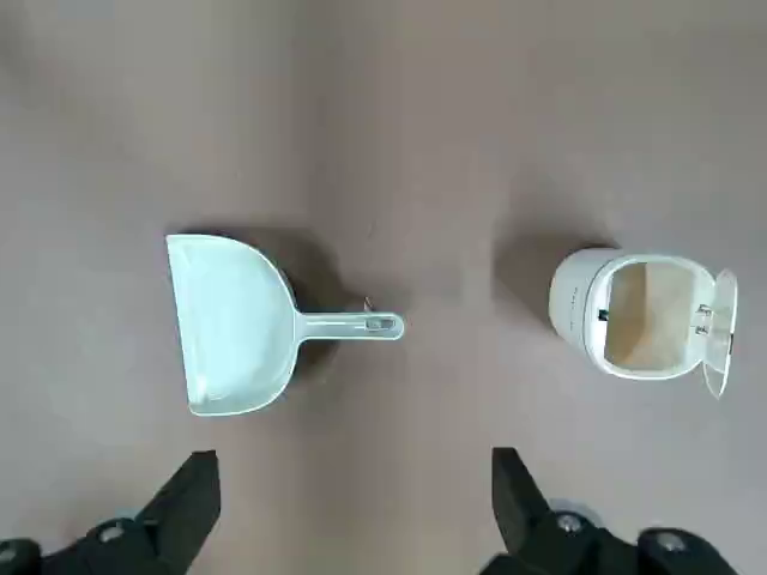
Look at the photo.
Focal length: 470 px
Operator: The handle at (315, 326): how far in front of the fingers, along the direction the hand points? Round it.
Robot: Approximately 39 cm.
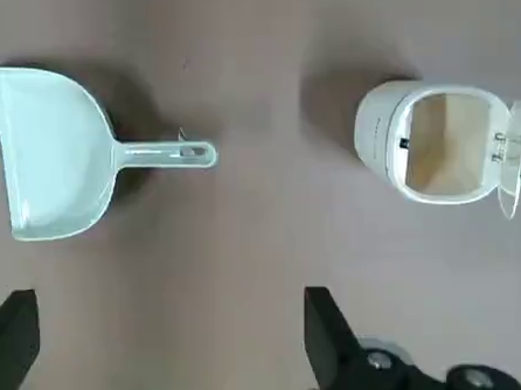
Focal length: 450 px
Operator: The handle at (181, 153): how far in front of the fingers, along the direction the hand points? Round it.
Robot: Approximately 40 cm.
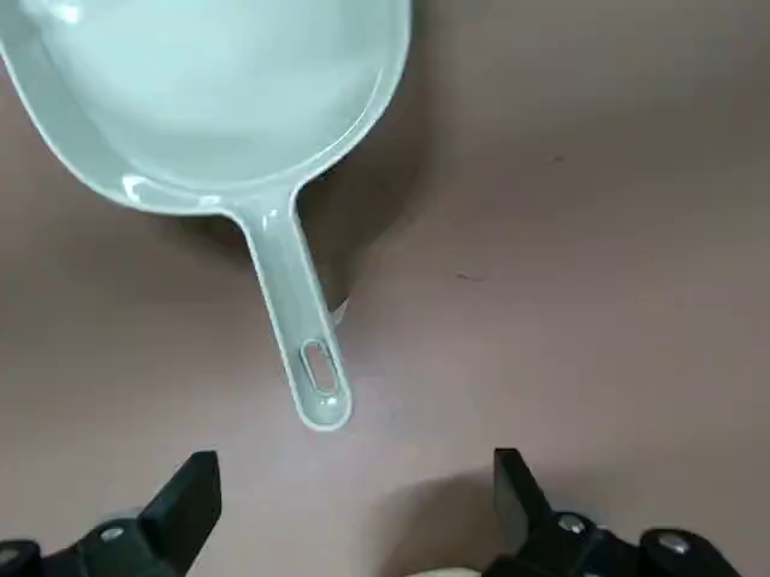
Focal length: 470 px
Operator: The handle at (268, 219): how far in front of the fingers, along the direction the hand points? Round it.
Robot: Approximately 12 cm.
